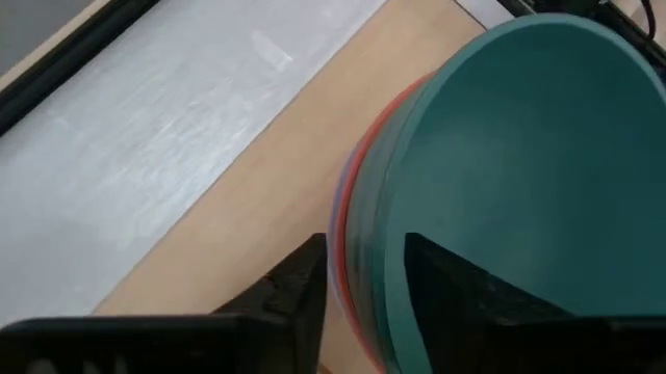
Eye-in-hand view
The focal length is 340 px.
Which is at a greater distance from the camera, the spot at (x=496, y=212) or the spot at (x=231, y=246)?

The spot at (x=231, y=246).

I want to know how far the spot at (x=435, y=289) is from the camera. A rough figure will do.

0.08 m.

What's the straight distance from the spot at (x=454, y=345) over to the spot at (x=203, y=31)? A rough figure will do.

0.42 m.

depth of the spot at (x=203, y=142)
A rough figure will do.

0.37 m.

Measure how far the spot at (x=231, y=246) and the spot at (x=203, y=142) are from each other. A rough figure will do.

0.19 m.

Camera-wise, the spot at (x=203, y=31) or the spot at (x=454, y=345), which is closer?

The spot at (x=454, y=345).

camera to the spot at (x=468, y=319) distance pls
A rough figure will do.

0.07 m.

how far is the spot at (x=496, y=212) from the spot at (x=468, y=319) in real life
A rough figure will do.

0.14 m.

